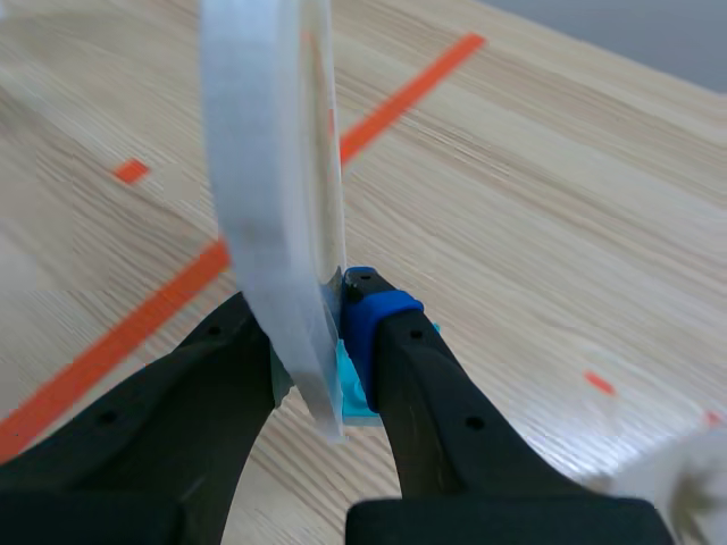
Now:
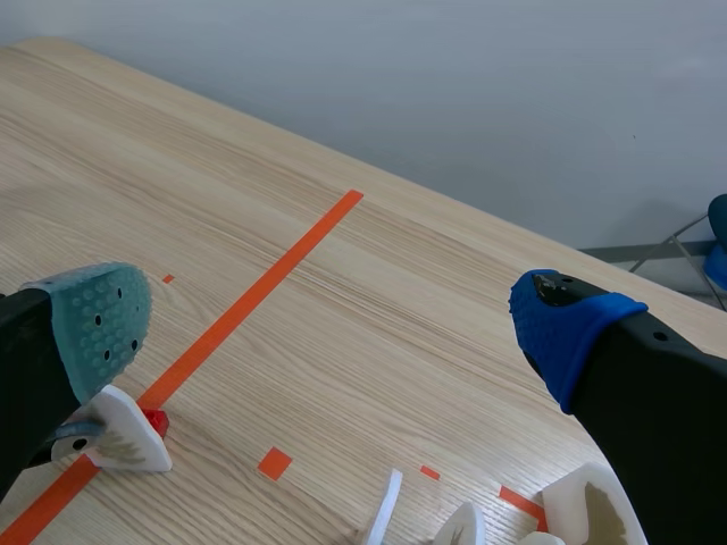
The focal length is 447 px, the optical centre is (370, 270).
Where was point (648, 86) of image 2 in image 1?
out of view
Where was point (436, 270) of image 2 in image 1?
[592, 133]
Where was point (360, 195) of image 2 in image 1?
[482, 40]
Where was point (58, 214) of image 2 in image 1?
[110, 41]
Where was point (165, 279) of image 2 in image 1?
hidden
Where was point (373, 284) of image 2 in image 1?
[507, 142]
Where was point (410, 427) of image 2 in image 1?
[570, 324]
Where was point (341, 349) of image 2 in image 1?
[468, 216]
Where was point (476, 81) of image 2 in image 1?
out of view
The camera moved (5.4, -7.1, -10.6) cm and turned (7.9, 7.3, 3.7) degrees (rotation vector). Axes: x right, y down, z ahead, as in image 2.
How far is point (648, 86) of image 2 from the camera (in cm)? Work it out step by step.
Same point in image 1: out of view, so can't triangulate
Estimated depth ≈ 109.5 cm
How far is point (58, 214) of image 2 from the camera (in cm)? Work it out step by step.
Same point in image 1: (110, 41)
Lens distortion: small
Corrected for the turn = (110, 41) rotated by (-7.9, -7.3, -3.7) degrees = (33, 117)
Parallax in y = 117 − 214 = -97 px
Pixels from centre = 117 − 270 = -153 px
Depth = (focal length × move down − pixels from centre × move ahead) / parallax = (447 × (-7.1) − (-153) × (-10.6)) / (-97) = (-3173.7 − 1621.8) / (-97) = -4795.5 / (-97) = 49.4 cm
